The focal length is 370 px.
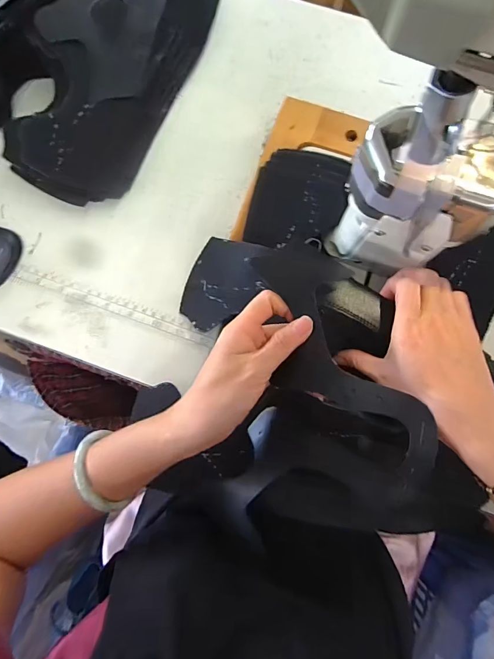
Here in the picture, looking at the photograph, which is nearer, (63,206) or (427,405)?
(427,405)

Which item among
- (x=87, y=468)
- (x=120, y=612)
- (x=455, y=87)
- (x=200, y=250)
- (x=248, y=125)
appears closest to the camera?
(x=455, y=87)

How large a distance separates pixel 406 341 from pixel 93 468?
0.249 m

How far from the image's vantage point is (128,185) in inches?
16.08

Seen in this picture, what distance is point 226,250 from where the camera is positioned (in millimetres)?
372

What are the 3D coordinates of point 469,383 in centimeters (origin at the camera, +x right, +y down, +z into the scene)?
(15.6, 3.6, 25.5)

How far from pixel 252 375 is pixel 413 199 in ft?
0.497

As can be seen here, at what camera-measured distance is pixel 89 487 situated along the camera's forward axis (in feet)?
0.971

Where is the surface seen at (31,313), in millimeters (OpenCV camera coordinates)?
(-214, -19, 391)

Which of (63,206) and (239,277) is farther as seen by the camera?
(63,206)

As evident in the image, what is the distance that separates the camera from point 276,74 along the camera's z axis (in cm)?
43.9

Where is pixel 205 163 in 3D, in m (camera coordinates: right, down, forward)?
(-0.048, -0.197, 0.426)

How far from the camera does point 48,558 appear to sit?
645mm

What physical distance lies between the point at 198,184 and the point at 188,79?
14.1 centimetres

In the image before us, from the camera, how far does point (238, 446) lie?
33.7 cm

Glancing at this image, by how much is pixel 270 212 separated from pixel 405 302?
6.40 inches

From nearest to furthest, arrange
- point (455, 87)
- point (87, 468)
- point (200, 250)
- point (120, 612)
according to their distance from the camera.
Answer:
point (455, 87) → point (120, 612) → point (87, 468) → point (200, 250)

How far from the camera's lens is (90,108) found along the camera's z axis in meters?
0.374

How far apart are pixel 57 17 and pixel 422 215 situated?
414 millimetres

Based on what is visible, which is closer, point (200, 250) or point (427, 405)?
point (427, 405)

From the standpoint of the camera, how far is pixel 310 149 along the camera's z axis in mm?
384

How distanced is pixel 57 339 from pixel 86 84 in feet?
0.852

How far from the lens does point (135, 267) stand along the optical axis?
39.3 cm
